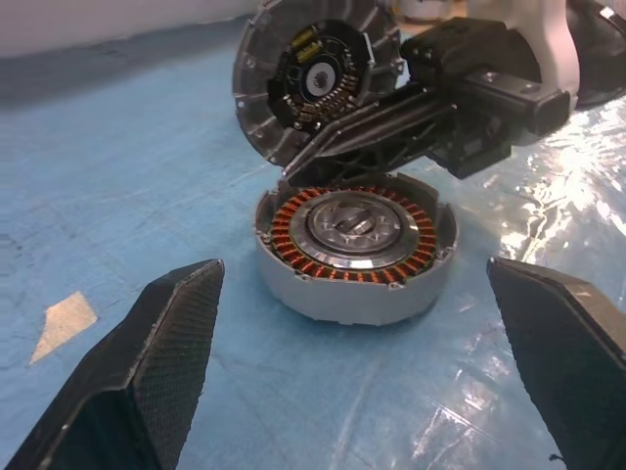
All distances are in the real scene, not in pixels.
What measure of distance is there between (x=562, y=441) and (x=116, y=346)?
3.33 inches

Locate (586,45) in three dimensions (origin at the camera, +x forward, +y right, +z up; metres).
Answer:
(0.145, 0.104, 0.073)

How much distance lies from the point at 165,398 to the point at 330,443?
0.081m

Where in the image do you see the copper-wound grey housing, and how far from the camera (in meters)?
(354, 250), 0.162 meters

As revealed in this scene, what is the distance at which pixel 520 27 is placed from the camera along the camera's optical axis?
0.139 m

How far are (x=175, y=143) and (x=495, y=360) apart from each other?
262 mm

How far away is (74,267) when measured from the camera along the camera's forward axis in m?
0.194

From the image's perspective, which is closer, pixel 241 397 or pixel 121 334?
pixel 121 334

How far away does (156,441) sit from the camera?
65 millimetres

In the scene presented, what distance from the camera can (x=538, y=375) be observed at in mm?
81

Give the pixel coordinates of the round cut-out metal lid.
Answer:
(315, 77)

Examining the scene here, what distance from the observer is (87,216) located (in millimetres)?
227

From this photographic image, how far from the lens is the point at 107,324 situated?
0.167 meters

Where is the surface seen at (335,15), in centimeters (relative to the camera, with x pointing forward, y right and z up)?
(15.7, 0.9, 9.2)

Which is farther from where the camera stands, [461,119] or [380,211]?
[380,211]

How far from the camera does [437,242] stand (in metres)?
0.171

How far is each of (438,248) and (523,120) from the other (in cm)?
6.2

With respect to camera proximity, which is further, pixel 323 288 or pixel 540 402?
pixel 323 288

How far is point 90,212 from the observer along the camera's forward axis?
23.0cm
